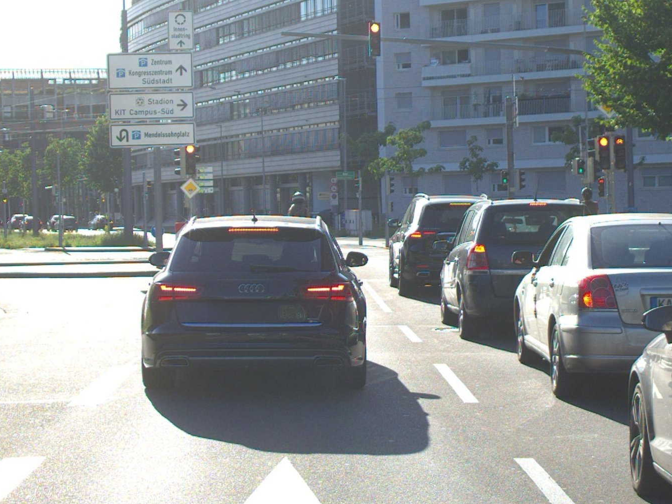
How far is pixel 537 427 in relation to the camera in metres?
11.7

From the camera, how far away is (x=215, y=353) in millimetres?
13040

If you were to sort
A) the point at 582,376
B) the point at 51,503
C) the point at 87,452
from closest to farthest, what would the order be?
the point at 51,503, the point at 87,452, the point at 582,376

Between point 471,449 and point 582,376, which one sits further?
point 582,376

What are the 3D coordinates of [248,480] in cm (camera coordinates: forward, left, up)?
(933, 48, -124)

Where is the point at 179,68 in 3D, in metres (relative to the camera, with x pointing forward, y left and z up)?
(39.60, 3.62, 4.22)

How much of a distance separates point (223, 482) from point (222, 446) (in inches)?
53.3

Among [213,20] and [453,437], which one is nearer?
[453,437]

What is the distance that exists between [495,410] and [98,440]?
10.8ft

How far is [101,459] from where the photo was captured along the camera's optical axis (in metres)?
10.1

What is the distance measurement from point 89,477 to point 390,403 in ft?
13.2

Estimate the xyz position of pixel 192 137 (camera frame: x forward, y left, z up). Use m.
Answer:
(39.64, 3.32, 2.64)

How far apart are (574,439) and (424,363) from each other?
4.98 meters

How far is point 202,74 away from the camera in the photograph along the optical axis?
3961cm

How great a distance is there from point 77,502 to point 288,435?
284 centimetres

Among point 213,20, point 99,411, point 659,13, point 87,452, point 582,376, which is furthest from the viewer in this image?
point 213,20

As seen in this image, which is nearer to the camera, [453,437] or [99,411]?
[453,437]

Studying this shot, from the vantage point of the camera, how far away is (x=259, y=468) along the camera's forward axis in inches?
381

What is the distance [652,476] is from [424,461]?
160cm

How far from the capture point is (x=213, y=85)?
39.4 meters

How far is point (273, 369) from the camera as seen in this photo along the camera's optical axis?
1328 cm

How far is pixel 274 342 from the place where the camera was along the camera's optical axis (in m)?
12.9

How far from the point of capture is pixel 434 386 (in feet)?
46.3
